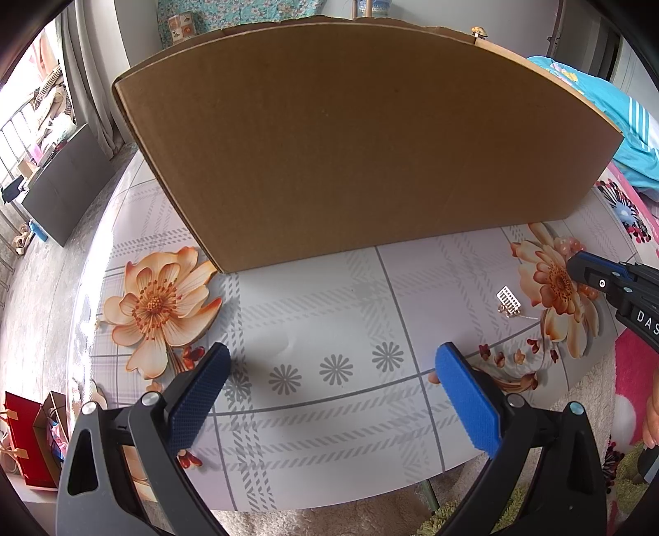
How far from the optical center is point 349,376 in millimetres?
108

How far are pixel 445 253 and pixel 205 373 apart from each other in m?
0.137

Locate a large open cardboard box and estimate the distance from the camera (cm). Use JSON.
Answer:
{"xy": [350, 144], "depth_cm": 7.6}

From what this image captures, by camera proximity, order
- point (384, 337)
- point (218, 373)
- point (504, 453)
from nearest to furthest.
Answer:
point (504, 453)
point (218, 373)
point (384, 337)

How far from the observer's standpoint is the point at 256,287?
0.424 ft

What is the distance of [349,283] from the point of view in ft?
0.426

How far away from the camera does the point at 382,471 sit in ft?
0.280

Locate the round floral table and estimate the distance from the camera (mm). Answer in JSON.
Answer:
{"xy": [329, 313], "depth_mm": 122}

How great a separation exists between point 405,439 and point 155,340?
13.5 centimetres

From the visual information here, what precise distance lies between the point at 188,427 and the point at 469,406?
0.317 feet

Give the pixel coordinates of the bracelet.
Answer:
[570, 245]

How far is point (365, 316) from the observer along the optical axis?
0.398 feet

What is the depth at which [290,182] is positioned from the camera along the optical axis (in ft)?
0.284

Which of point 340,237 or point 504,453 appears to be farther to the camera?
point 340,237

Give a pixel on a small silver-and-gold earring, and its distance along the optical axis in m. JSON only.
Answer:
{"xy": [508, 300], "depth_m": 0.121}

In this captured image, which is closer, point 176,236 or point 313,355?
point 313,355

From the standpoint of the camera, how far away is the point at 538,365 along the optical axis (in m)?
0.102

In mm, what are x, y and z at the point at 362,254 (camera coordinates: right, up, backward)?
(18, 13, -138)

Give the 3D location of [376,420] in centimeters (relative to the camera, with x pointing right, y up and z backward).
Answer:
(2.1, -6.2, -9.7)

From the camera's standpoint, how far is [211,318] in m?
0.120
